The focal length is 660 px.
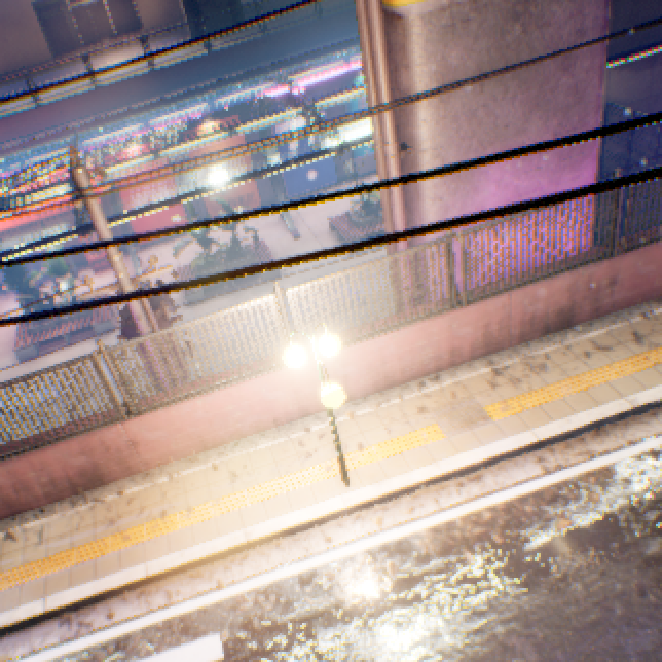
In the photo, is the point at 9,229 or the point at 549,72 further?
the point at 9,229

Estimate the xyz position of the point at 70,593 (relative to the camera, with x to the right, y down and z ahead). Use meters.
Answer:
(-3.42, 3.46, 7.99)

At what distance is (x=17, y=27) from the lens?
1729 inches

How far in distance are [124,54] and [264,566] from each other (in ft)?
136

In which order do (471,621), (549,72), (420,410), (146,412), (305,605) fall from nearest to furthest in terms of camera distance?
(471,621) → (305,605) → (146,412) → (420,410) → (549,72)

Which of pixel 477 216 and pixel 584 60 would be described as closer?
pixel 477 216

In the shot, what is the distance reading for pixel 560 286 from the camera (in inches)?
408

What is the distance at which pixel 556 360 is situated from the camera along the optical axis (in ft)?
33.7

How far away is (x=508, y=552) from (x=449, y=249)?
4097 millimetres

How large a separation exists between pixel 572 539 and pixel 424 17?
23.1ft

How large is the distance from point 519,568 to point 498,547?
0.36 meters

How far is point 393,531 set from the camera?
830cm

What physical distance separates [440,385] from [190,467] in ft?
13.2

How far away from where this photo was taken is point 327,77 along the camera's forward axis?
30989mm

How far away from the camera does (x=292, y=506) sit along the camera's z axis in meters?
8.65

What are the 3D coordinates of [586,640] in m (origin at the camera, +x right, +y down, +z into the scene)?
(2.65, 3.26, 6.74)

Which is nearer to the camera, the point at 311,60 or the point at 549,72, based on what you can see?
the point at 549,72

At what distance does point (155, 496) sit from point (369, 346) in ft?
12.6

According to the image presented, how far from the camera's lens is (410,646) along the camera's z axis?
694 cm

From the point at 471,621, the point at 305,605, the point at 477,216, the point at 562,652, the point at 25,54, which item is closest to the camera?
the point at 477,216

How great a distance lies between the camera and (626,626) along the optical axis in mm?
6811

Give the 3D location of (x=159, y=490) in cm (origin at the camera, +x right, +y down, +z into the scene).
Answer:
(-256, 240, 933)

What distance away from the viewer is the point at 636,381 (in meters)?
9.60
